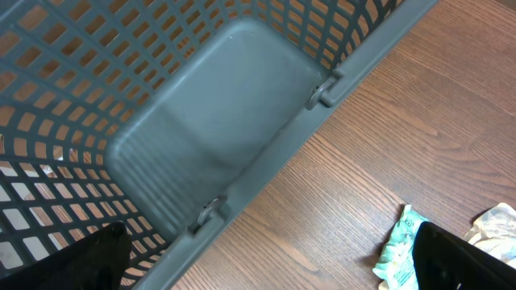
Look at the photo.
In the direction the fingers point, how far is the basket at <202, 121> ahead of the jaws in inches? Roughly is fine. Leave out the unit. 13
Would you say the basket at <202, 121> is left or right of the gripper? left
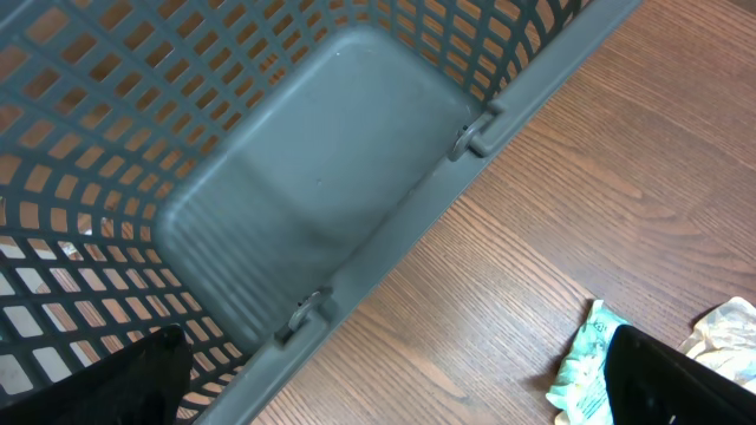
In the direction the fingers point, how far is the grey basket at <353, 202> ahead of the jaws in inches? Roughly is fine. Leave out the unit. 12
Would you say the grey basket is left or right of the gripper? left
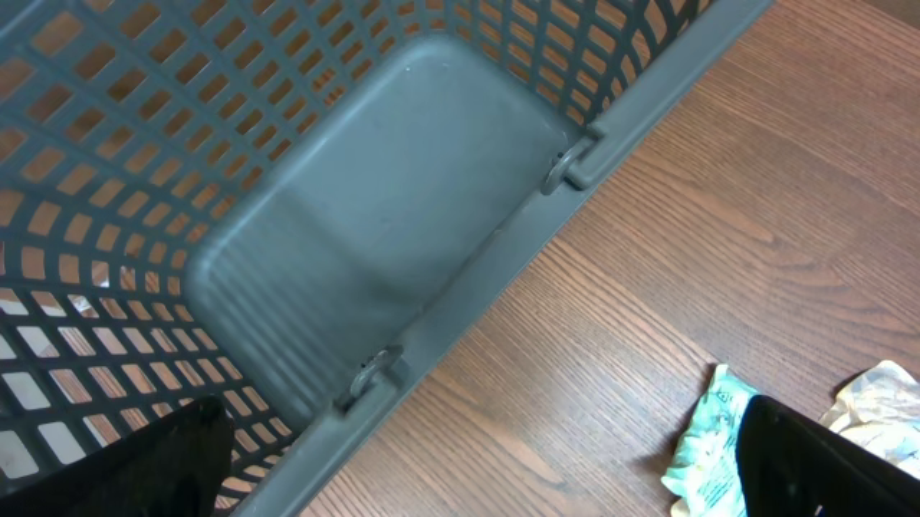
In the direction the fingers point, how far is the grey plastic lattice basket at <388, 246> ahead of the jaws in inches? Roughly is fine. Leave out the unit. 13
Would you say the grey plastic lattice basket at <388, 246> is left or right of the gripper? left
